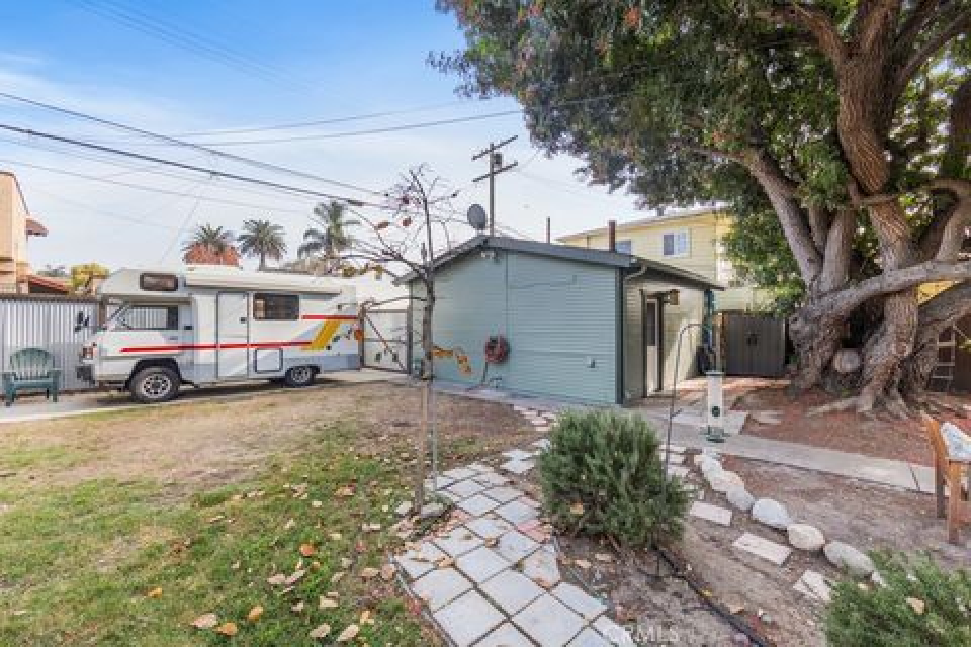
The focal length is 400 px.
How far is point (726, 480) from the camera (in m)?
3.60
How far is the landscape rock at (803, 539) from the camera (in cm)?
271.5
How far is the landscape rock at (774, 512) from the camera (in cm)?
300.4
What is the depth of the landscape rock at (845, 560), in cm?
250.8
